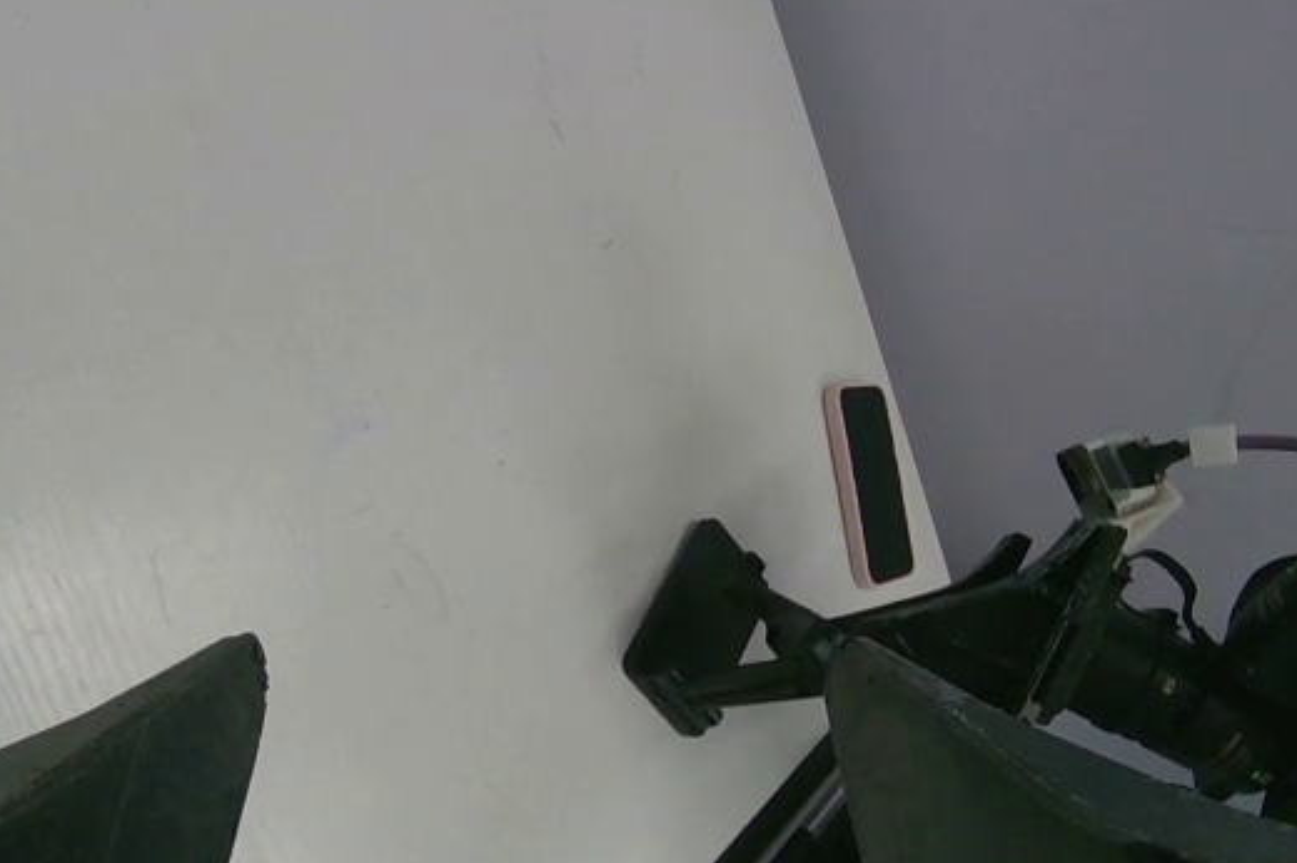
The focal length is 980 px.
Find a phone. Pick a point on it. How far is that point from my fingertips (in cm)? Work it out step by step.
Where the fingertips would meet: pixel (544, 657), depth ≈ 14.9 cm
Phone: pixel (856, 410), depth ≈ 71.4 cm
Ahead = object depth − fingertip depth = 71.4 − 14.9 = 56.5 cm
Right of the fingertips ≈ 22.2 cm
Down from the fingertips ≈ -11.5 cm
Distance = √(ahead² + right² + down²) = √(56.5² + 22.2² + (-11.5)²) = 61.8 cm
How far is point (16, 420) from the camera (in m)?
0.331
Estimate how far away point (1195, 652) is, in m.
0.444
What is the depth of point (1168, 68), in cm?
63.7
